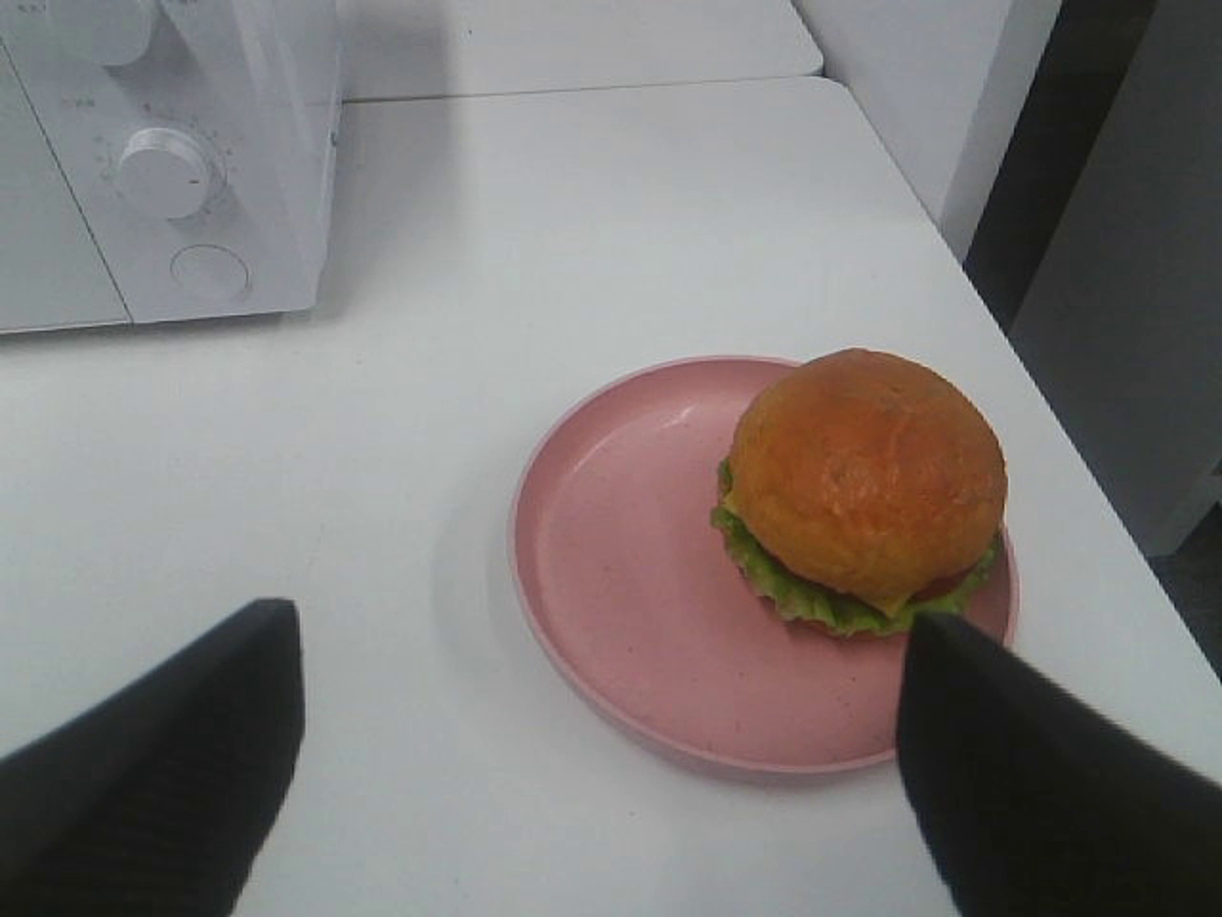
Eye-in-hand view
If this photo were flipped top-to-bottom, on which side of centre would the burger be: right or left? right
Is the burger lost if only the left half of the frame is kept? yes
